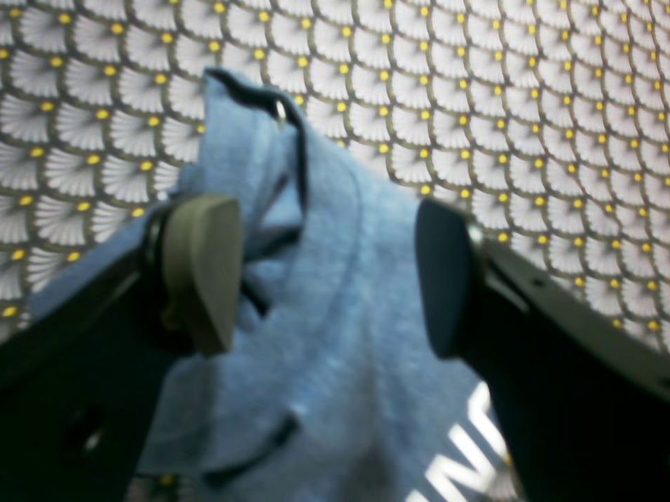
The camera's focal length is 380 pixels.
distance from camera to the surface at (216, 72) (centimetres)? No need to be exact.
23 cm

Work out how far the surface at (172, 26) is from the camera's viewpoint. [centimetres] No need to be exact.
23 cm

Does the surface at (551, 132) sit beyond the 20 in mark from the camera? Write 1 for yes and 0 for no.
0

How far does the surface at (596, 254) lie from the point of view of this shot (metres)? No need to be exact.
0.27 m

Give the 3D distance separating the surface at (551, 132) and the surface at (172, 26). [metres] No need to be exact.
0.26 m

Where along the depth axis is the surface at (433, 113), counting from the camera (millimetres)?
255 mm

